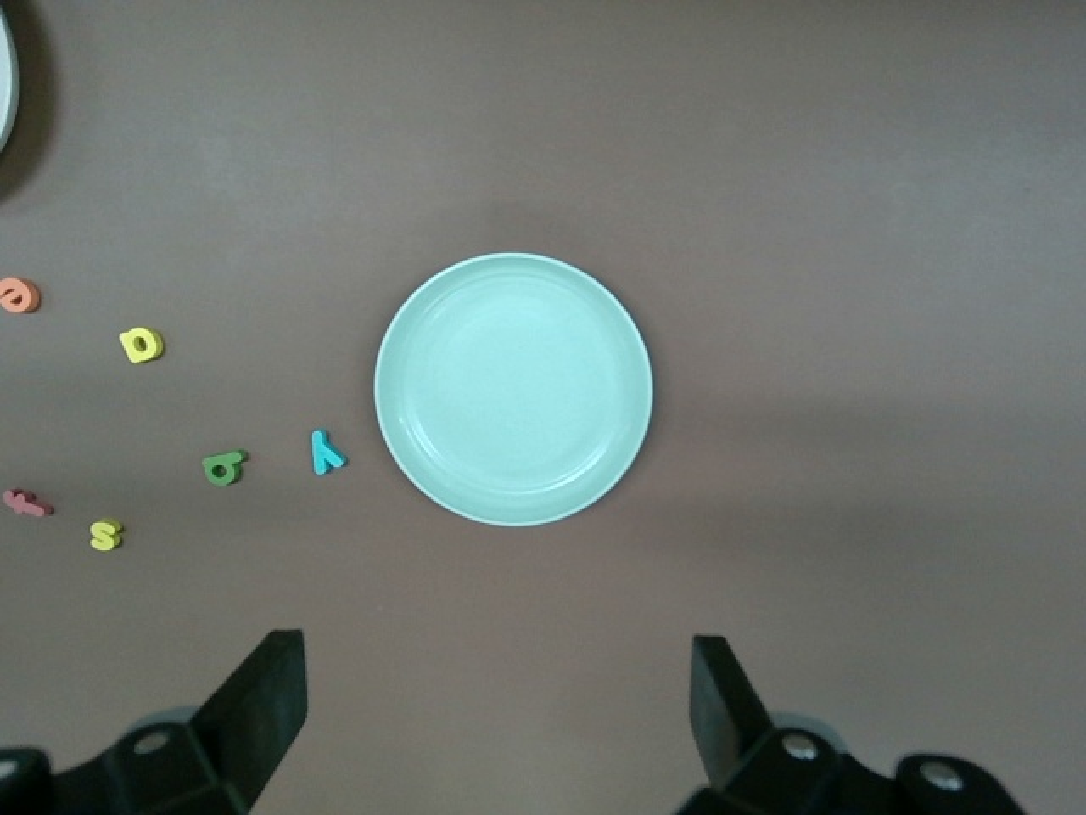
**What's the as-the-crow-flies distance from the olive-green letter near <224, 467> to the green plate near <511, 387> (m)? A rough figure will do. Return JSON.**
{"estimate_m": 0.24}

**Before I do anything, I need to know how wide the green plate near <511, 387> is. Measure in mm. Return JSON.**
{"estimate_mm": 199}

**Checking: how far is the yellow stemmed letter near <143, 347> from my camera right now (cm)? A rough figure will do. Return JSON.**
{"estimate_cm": 50}

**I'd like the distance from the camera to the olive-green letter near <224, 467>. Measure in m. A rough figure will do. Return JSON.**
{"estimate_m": 0.52}

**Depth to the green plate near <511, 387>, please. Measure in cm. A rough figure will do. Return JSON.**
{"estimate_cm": 49}

